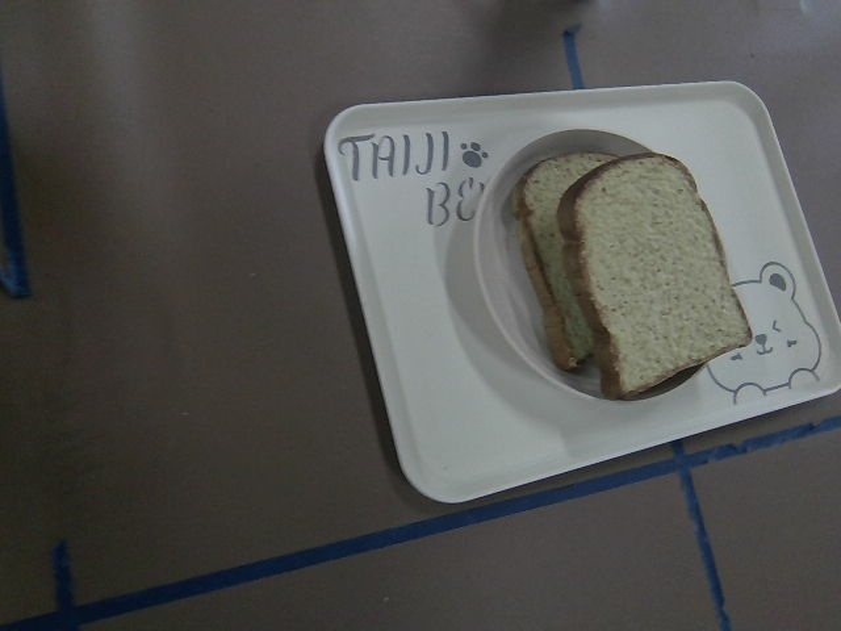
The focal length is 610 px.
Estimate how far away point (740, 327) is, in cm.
37.5
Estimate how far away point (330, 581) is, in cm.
33.6
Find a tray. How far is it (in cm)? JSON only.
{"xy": [482, 426], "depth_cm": 37.3}
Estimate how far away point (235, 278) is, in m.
0.351
